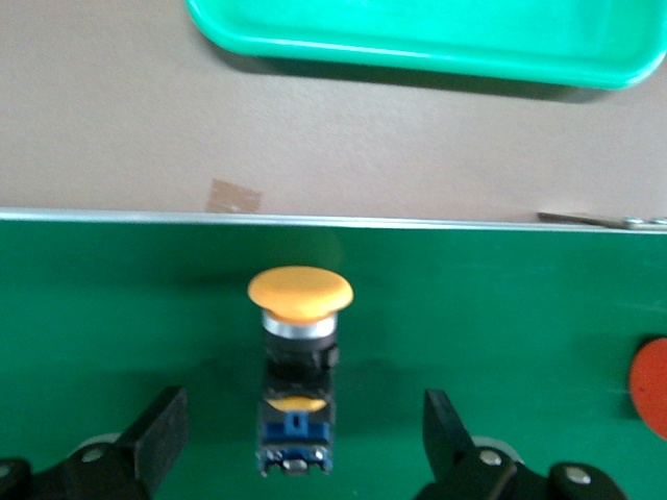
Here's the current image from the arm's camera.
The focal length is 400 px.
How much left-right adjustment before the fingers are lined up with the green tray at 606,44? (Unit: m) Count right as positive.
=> 0.168
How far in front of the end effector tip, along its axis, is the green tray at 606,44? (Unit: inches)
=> 3.4
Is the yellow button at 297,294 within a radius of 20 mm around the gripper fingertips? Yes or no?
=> No
